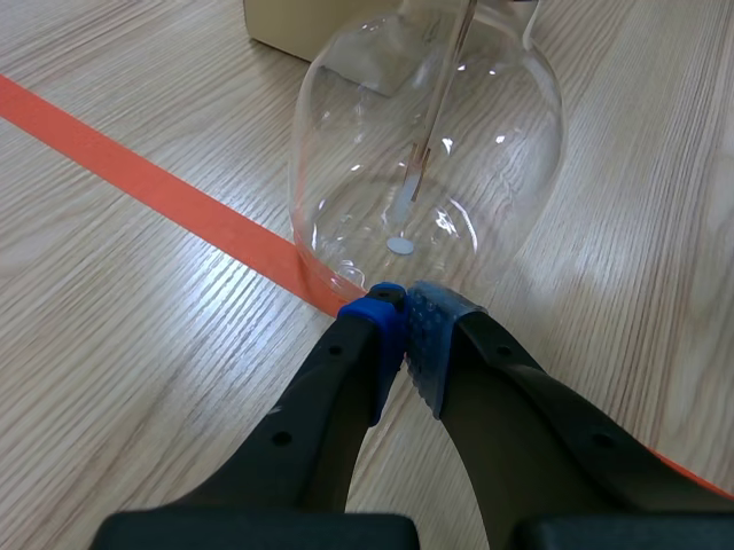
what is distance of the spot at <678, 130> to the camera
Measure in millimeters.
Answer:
272 millimeters
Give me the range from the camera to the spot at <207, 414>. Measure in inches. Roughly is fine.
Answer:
6 inches
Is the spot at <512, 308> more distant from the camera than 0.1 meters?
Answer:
yep
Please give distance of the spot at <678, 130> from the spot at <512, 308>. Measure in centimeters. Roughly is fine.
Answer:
18 centimeters
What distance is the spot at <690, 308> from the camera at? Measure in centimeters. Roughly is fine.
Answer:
20 centimeters
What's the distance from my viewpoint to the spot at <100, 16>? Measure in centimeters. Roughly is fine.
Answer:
26 centimeters
